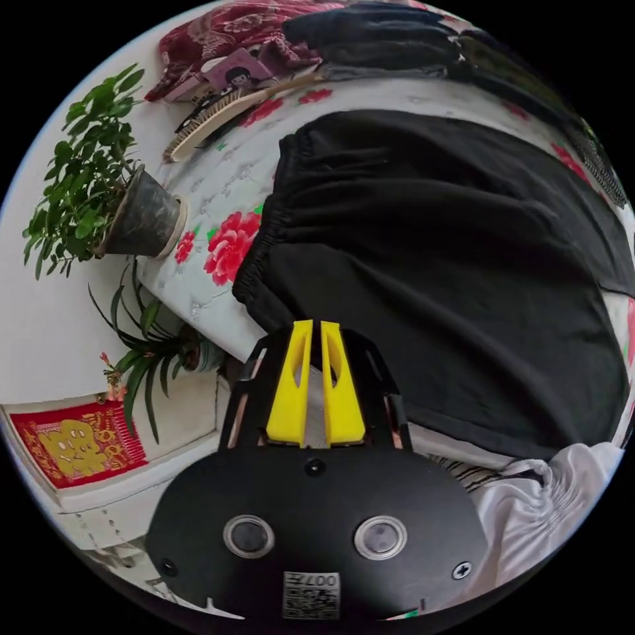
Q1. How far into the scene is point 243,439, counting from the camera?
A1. 2.2 in.

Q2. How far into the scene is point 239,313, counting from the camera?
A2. 9.8 in.

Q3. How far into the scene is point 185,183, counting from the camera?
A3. 13.9 in.

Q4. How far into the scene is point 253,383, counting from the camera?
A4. 3.1 in.

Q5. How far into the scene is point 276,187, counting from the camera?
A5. 8.5 in.

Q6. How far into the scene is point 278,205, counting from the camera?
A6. 8.4 in.

